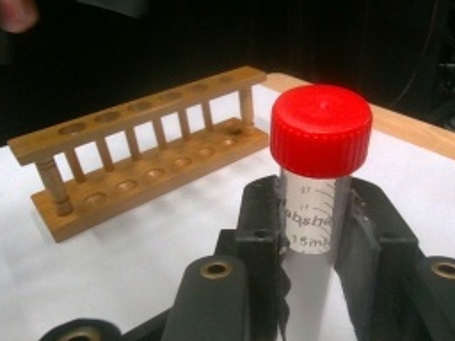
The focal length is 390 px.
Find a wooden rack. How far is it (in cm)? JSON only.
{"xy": [79, 203], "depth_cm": 34.7}
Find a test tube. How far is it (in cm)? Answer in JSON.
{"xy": [320, 132], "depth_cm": 6.1}
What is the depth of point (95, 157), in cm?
44.0
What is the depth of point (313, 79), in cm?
165.3
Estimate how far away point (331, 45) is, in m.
1.587
